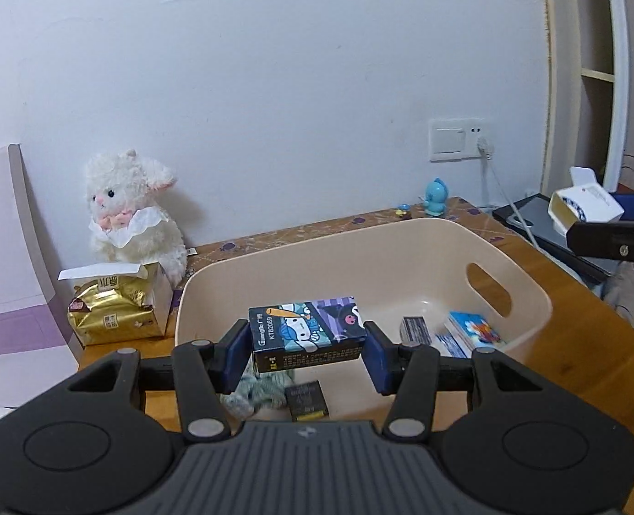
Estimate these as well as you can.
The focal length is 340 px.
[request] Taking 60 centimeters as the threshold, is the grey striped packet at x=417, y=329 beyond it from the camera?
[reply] No.
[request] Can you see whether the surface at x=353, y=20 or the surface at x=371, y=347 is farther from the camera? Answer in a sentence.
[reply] Ranking the surface at x=353, y=20 and the surface at x=371, y=347 by depth, the farther comes out as the surface at x=353, y=20.
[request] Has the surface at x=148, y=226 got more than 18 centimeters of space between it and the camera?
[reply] Yes.
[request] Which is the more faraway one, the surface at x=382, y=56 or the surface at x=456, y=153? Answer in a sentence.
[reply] Seen from the camera, of the surface at x=382, y=56 and the surface at x=456, y=153 the further one is the surface at x=456, y=153.
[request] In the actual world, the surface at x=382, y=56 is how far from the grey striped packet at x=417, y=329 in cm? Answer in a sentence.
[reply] The surface at x=382, y=56 and the grey striped packet at x=417, y=329 are 47.9 centimeters apart.
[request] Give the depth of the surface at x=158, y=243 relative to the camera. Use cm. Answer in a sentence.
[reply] The z-distance from the camera to the surface at x=158, y=243 is 47.5 centimeters.
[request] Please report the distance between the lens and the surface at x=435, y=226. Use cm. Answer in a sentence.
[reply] The surface at x=435, y=226 lies at roughly 37.6 centimeters from the camera.
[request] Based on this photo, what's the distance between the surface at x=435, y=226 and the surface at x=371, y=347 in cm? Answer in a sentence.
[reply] The distance from the surface at x=435, y=226 to the surface at x=371, y=347 is 28.3 centimeters.
